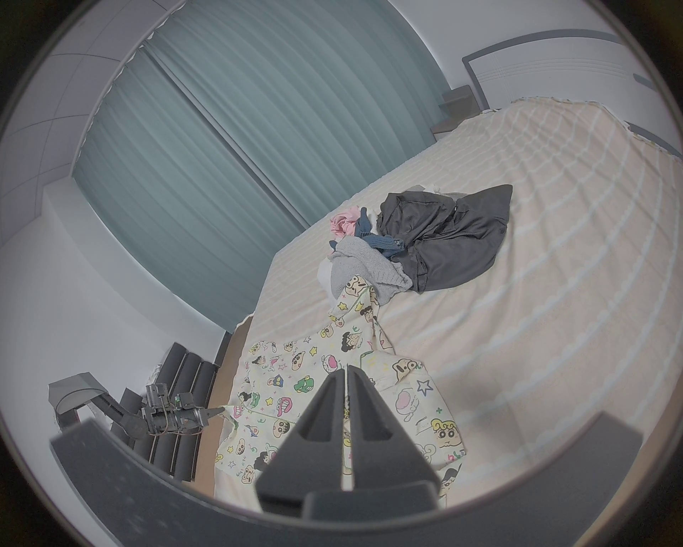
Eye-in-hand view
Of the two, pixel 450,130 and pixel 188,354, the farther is pixel 188,354.
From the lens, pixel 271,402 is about three hundred seventy-eight millimetres away.
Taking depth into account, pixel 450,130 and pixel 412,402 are one thousand six hundred fifty-three millimetres apart.
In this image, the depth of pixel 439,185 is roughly five hundred ninety-three millimetres.
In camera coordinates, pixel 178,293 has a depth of one thousand six hundred eight millimetres.
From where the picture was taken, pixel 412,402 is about two hundred thirty millimetres away.
